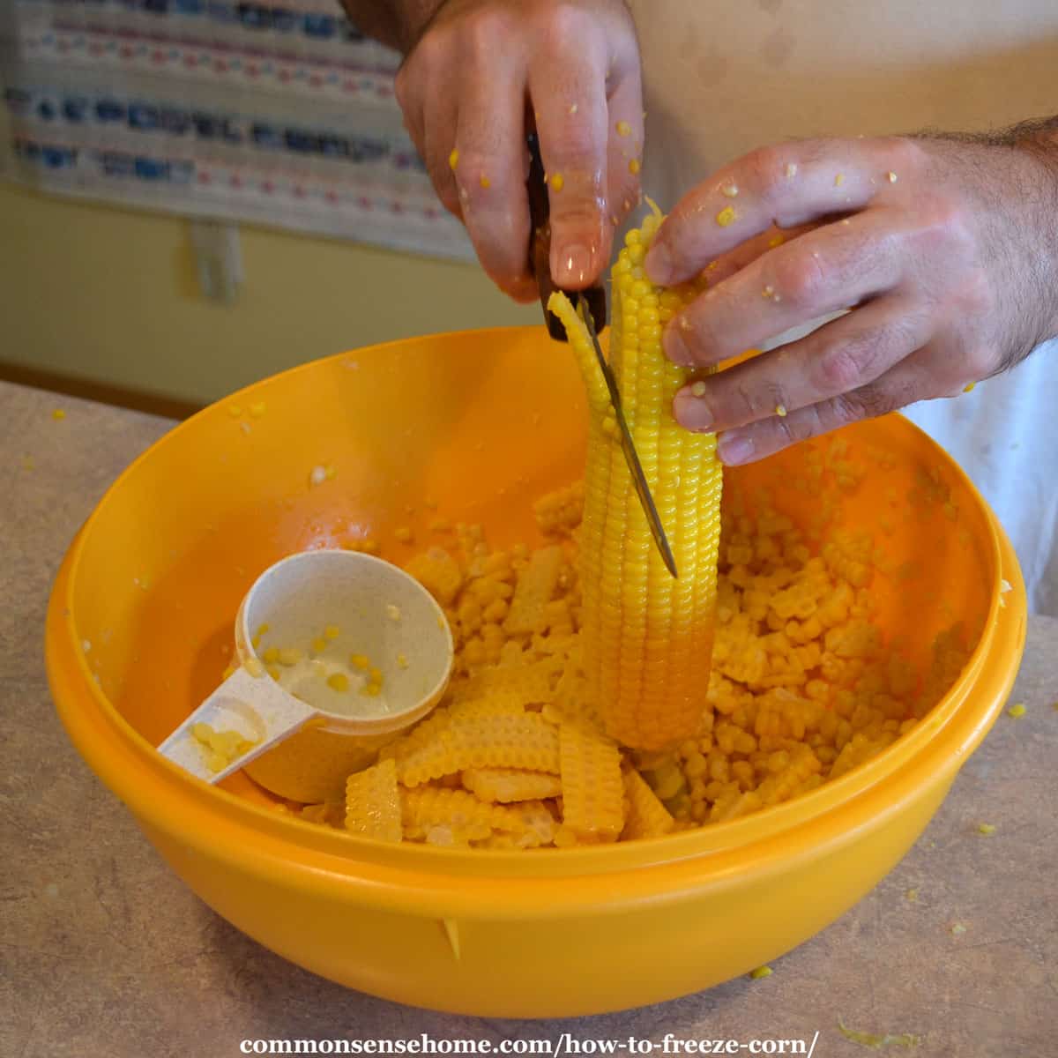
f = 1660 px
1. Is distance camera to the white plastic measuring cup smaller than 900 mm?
yes
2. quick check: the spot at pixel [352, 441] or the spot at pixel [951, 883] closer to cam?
the spot at pixel [951, 883]
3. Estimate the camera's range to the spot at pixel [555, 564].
about 643 mm
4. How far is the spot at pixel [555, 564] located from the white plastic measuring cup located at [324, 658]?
about 96 mm
